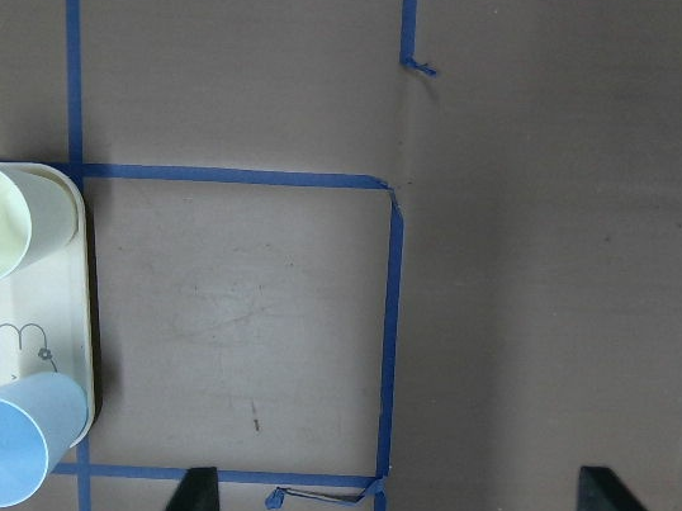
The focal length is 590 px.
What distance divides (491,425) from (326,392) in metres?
0.13

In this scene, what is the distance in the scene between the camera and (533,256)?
1.442ft

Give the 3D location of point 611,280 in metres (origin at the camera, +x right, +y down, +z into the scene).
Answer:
(0.205, 0.019, 0.440)

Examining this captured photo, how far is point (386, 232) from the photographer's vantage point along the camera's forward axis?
44.1 cm

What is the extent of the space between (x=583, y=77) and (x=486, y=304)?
0.18 metres

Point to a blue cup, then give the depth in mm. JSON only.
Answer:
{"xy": [6, 450], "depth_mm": 437}

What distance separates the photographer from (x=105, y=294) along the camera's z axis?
45.7 centimetres

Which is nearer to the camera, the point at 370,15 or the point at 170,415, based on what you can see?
the point at 370,15

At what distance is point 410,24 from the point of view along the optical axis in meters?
0.42

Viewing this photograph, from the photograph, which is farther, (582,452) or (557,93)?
(582,452)

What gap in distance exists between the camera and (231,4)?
0.42 meters

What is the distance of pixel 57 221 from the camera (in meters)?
0.41

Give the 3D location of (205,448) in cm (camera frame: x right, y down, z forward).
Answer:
(-10.8, 15.4, 47.0)

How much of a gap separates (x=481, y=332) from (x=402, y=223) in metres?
0.10

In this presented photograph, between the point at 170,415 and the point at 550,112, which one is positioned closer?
the point at 550,112

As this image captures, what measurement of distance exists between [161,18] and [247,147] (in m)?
0.11

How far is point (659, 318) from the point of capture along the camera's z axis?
443 mm

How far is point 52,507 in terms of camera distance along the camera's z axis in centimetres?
48.3
